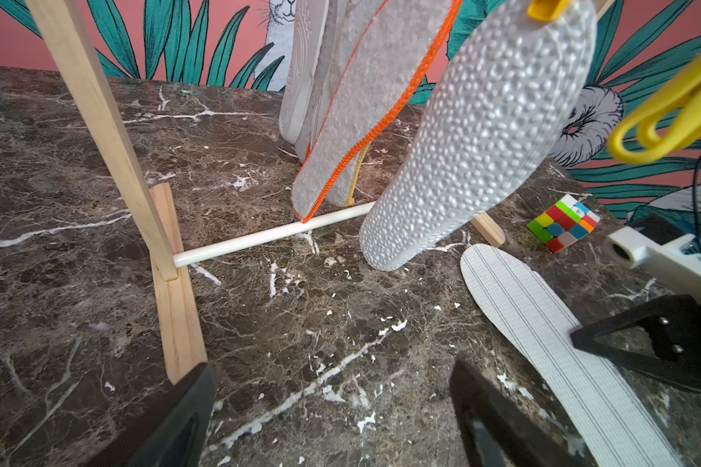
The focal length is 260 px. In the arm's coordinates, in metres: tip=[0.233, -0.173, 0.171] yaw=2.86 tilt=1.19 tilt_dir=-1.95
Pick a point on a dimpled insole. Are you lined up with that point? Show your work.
Dimpled insole: pixel (479, 132)
Where the gripper would land if it went straight down: (282, 426)
Error right in the image ≈ 0.082 m
Error up in the image ≈ 0.119 m
Image right, in the arm's axes = (cos(yaw), sin(yaw)) = (cos(2.86), sin(2.86)) = (-0.961, 0.278)
Image up, in the arm's axes = (-sin(yaw), cos(yaw)) = (-0.278, -0.961)
Move = error right · image right + error up · image up = 0.082 · (-0.961, 0.278) + 0.119 · (-0.278, -0.961) = (-0.112, -0.092) m
Target = tip + move = (0.233, -0.173) + (-0.112, -0.092) = (0.121, -0.265) m
Distance to move = √((-0.112)² + (-0.092)²) = 0.145 m
Lined up (within 0.02 m)? 0.145 ≥ 0.02, so no
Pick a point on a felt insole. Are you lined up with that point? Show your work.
Felt insole: pixel (367, 101)
Where the gripper would land if it went straight down: (282, 426)
Error right in the image ≈ 0.027 m
Error up in the image ≈ 0.181 m
Image right, in the arm's axes = (cos(yaw), sin(yaw)) = (cos(2.86), sin(2.86)) = (-0.961, 0.278)
Image up, in the arm's axes = (-sin(yaw), cos(yaw)) = (-0.278, -0.961)
Move = error right · image right + error up · image up = 0.027 · (-0.961, 0.278) + 0.181 · (-0.278, -0.961) = (-0.076, -0.166) m
Target = tip + move = (0.233, -0.173) + (-0.076, -0.166) = (0.157, -0.339) m
Distance to move = √((-0.076)² + (-0.166)²) = 0.183 m
Lined up (within 0.02 m)? 0.183 ≥ 0.02, so no
